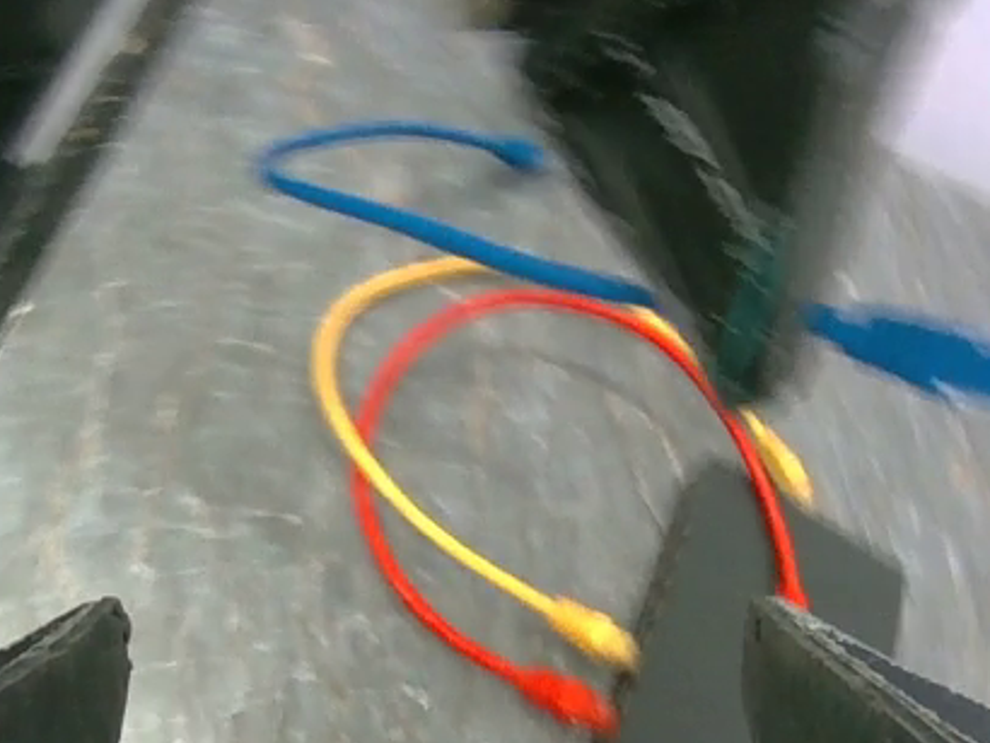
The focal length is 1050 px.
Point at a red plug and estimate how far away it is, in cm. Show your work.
Location: (563, 695)
Edges: (517, 673), (616, 723)
Size in pixels = √((616 − 517)² + (723 − 673)²) = 111 px
Real size ≈ 3.9 cm
Distance = focal length × real size ÷ size in pixels = 1050 × 3.9 ÷ 111 = 36.9 cm
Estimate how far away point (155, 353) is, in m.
0.397
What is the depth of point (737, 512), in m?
0.423
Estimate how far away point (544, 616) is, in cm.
39.5
